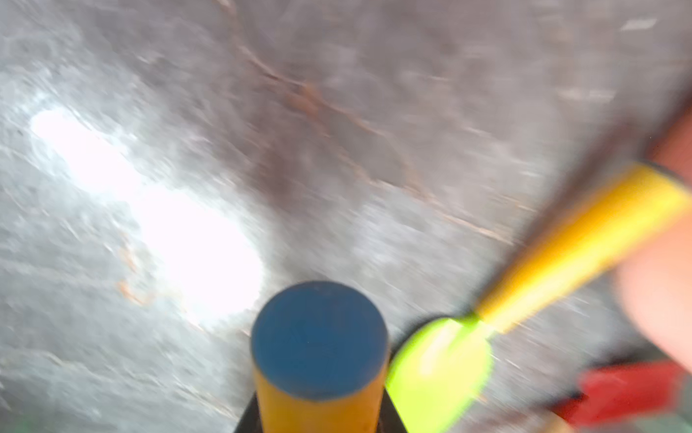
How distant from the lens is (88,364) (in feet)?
0.451

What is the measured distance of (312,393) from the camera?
0.176 feet

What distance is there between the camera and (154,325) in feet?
0.461

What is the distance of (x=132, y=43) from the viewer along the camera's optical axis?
97 millimetres

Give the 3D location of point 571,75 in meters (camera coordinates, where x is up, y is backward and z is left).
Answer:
(0.059, -0.155, -0.099)

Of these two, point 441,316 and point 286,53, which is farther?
point 441,316

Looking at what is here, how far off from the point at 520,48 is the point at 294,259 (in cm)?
12.6

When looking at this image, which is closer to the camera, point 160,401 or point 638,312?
point 160,401

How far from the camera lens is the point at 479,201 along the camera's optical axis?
0.170 m

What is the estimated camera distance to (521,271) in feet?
0.597

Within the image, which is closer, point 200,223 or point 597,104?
point 200,223

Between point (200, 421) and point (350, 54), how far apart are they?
0.184 metres

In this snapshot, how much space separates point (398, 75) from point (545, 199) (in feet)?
0.357

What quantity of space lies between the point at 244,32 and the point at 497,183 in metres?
0.131

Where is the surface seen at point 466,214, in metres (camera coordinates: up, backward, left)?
(0.001, -0.170, -0.058)

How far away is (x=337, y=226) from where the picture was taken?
0.489ft

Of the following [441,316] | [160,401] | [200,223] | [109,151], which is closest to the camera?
[109,151]

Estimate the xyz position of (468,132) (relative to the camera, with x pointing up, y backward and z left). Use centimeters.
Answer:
(3.5, -15.0, -5.3)

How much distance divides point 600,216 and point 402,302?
0.099m

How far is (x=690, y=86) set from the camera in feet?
0.597

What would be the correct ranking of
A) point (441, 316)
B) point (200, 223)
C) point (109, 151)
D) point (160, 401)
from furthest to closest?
point (441, 316)
point (160, 401)
point (200, 223)
point (109, 151)

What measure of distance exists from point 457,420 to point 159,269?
0.762 ft

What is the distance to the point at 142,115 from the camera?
4.16 inches
